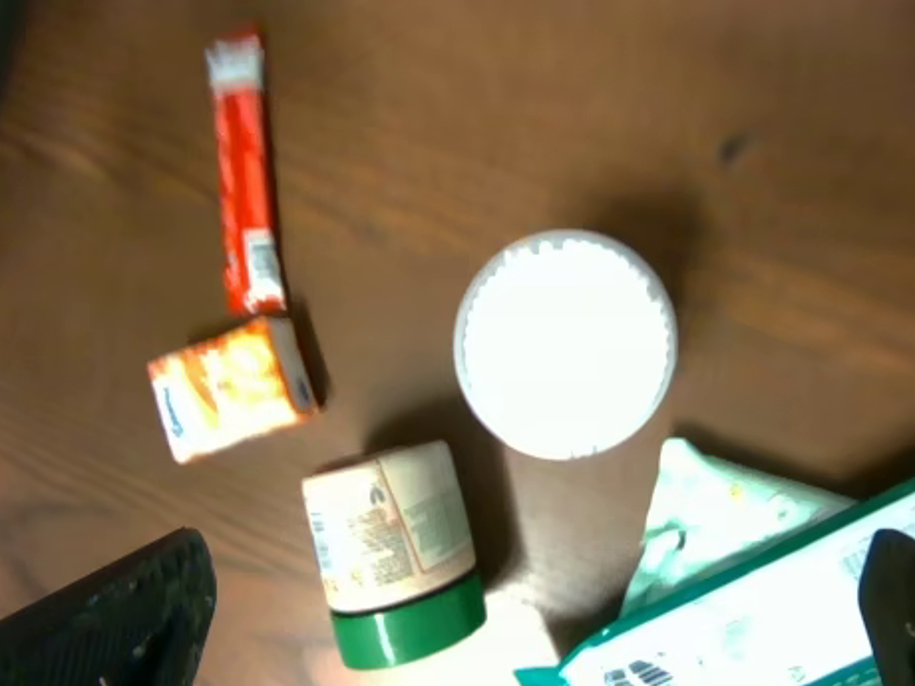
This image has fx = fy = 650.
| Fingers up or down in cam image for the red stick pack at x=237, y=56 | up |
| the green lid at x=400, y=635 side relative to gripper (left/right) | left |
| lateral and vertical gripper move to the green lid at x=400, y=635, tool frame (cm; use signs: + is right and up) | [-5.2, -13.6] |
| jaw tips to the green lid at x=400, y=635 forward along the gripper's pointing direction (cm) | 11.4 |
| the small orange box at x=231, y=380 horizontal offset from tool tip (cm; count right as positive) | -14.6 |
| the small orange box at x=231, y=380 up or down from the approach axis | down |
